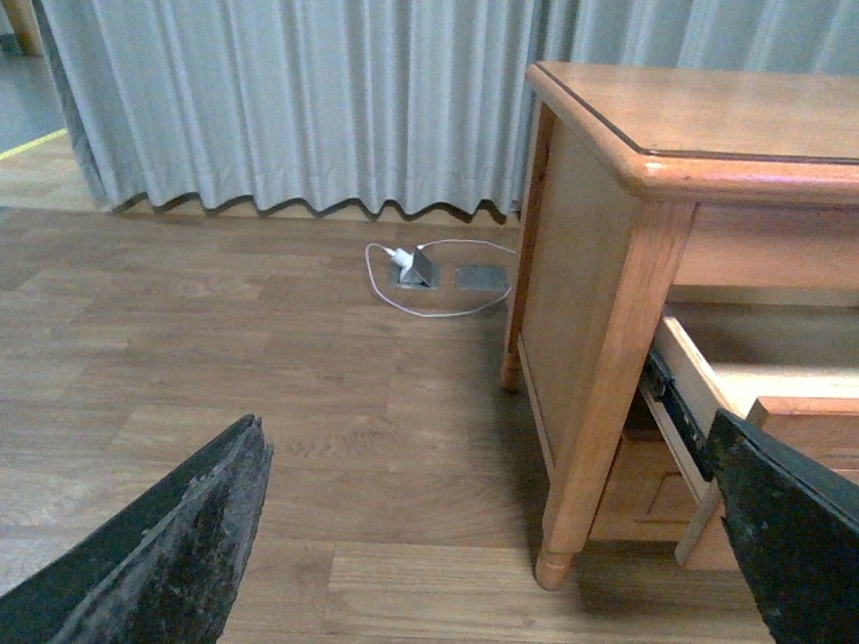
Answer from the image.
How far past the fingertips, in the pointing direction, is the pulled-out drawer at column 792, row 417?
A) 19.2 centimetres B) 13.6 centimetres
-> B
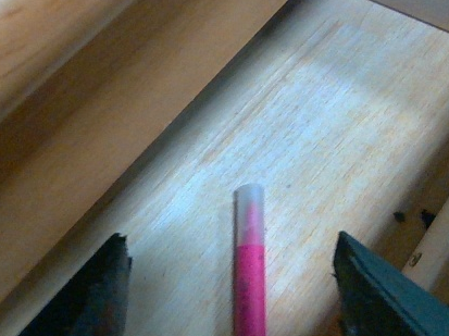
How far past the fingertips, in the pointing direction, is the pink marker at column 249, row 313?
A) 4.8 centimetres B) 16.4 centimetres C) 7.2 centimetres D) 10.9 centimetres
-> C
